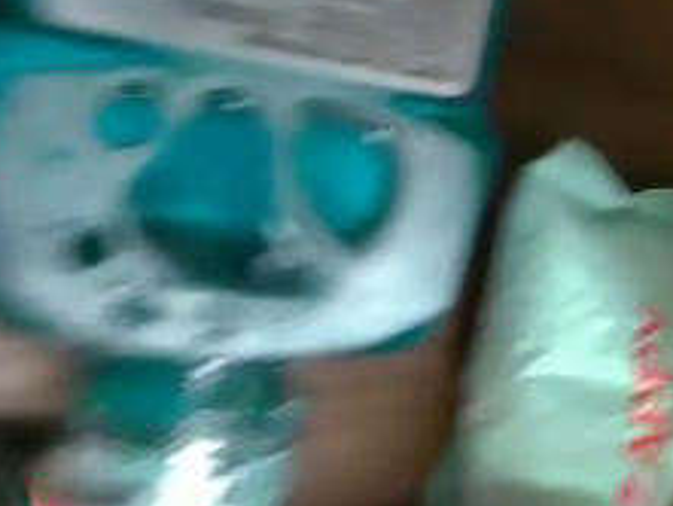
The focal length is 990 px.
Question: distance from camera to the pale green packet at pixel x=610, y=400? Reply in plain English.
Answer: From the viewpoint of this photo, the pale green packet at pixel x=610, y=400 is 15.5 centimeters away.

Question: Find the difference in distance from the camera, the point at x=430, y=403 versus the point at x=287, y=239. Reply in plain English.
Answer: Behind the point at x=287, y=239, at a greater camera distance, sits the point at x=430, y=403, by 6.1 centimeters.

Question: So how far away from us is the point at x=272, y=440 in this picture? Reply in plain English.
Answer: The depth of the point at x=272, y=440 is 14.2 centimeters.

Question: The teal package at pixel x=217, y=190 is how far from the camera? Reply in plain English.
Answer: The distance from the camera to the teal package at pixel x=217, y=190 comes out to 12.4 centimeters.

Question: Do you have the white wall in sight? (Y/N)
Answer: N.

